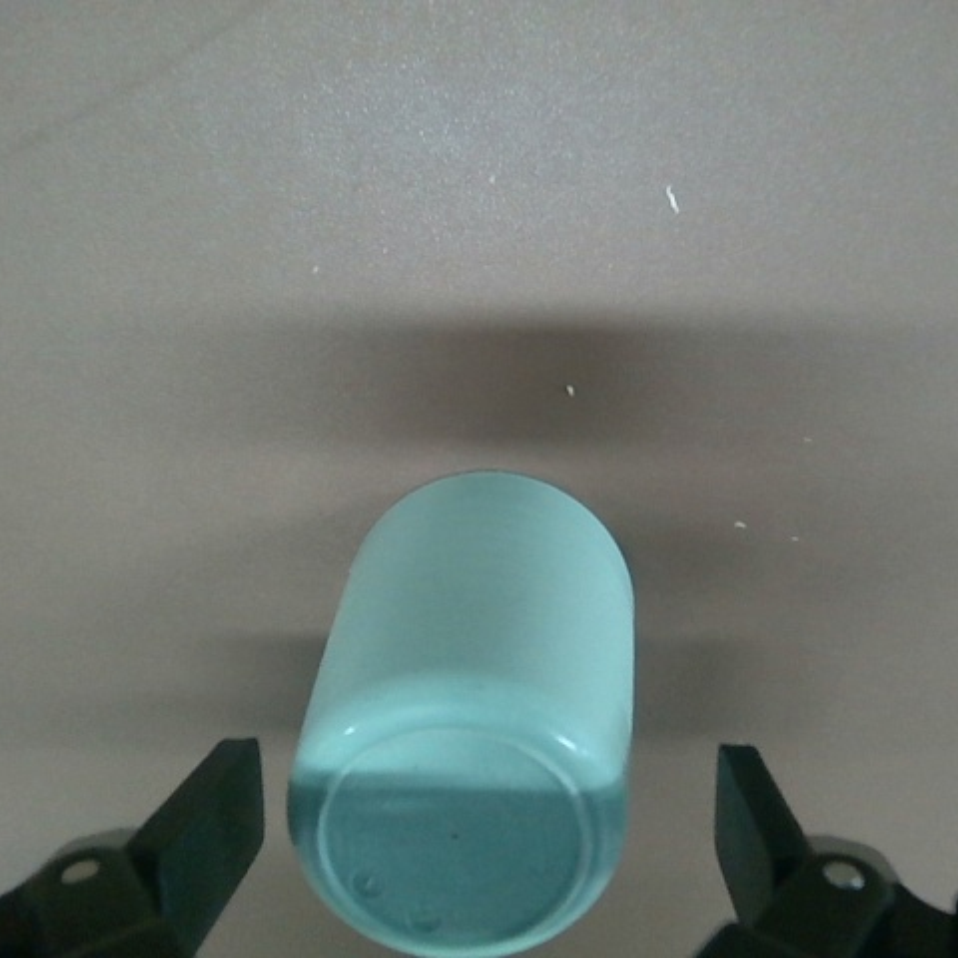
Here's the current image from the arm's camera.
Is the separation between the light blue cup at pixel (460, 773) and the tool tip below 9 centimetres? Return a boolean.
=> True
